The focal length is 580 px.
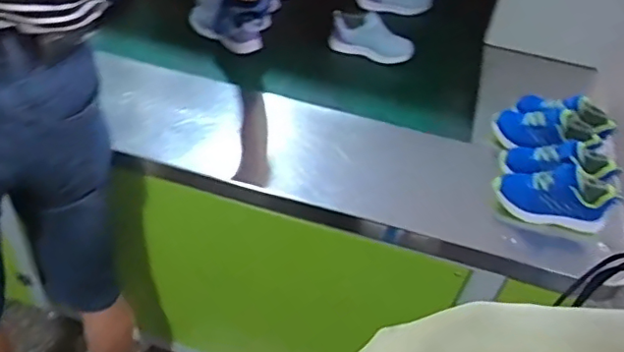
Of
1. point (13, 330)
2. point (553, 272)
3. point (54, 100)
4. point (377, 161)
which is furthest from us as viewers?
point (13, 330)

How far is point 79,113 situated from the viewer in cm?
78.1

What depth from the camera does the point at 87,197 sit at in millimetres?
864

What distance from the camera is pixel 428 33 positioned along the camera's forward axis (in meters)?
1.267

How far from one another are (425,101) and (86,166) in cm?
68.2

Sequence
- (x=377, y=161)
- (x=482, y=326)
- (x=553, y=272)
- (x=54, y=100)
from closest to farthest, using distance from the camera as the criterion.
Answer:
(x=482, y=326) < (x=54, y=100) < (x=553, y=272) < (x=377, y=161)

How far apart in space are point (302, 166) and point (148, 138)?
26.5 centimetres

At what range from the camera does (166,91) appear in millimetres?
1048

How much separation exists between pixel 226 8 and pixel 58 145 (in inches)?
20.64

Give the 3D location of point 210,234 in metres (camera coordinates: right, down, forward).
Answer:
(-0.183, 0.106, 1.031)

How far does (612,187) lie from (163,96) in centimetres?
74.2

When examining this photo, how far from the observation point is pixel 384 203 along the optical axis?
0.891 meters

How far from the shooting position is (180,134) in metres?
0.975

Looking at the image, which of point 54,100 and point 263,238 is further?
point 263,238

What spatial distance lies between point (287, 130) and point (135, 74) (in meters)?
0.321

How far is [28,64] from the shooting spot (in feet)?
2.282

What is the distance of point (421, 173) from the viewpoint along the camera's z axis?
0.941 meters

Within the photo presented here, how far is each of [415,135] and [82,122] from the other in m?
0.541

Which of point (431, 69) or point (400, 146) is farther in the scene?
point (431, 69)

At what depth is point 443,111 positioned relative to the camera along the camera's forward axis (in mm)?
1160

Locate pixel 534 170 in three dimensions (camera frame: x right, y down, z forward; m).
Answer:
(0.346, -0.008, 0.918)

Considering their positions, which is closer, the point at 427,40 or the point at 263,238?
the point at 263,238

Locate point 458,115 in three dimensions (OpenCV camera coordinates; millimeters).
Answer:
(284, -117, 1142)
